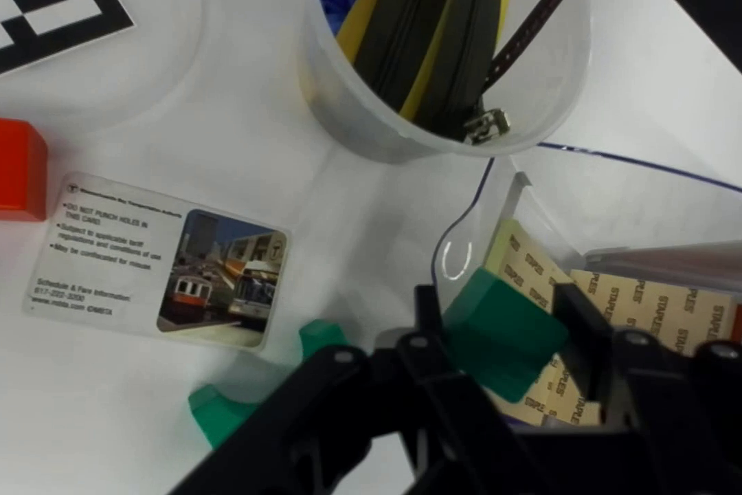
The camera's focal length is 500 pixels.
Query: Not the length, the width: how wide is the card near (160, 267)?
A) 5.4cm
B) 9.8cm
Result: A
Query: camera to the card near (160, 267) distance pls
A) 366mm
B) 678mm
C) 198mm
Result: C
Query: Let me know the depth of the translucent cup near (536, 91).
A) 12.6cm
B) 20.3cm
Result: B
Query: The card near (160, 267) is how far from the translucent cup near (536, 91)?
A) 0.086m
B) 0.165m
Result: B
